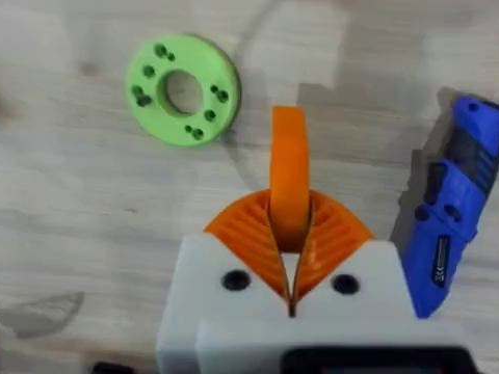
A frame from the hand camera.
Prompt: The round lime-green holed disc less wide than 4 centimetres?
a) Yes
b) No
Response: b

